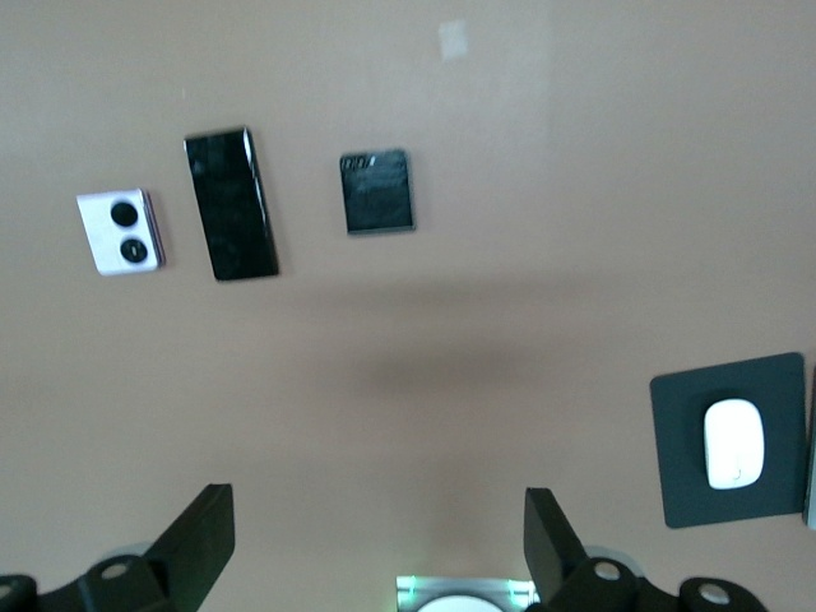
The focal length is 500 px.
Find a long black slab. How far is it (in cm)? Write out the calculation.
Position in the image: (231, 204)
Opposite edges: (216, 133), (248, 278)
Size in pixels = √((248 - 216)² + (278 - 133)²) = 148 px
True size ≈ 15.4 cm
Distance from the camera = focal length · true size / size in pixels = 500 · 15.4 / 148 = 52.0 cm
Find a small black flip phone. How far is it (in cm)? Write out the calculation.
Position in the image: (378, 193)
Opposite edges: (372, 152), (380, 232)
Size in pixels = √((380 - 372)² + (232 - 152)²) = 80 px
True size ≈ 8.1 cm
Distance from the camera = focal length · true size / size in pixels = 500 · 8.1 / 80 = 50.6 cm
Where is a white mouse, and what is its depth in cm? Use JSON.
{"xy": [733, 443], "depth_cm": 53.3}
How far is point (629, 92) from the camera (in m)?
0.468
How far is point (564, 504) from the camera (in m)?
0.604
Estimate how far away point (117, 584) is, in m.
0.100
